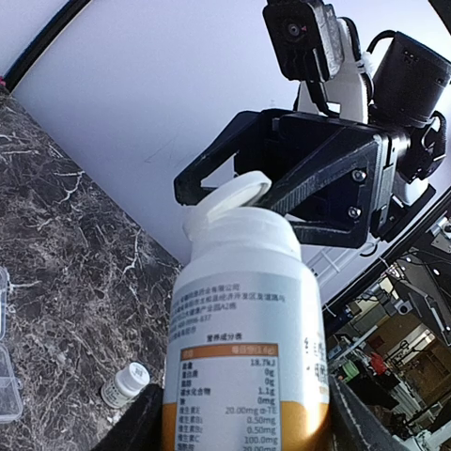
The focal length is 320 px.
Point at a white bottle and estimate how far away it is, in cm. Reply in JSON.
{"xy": [247, 376], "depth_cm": 6.8}
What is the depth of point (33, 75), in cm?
60.2
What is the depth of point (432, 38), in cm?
63.0
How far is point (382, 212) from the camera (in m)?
0.187
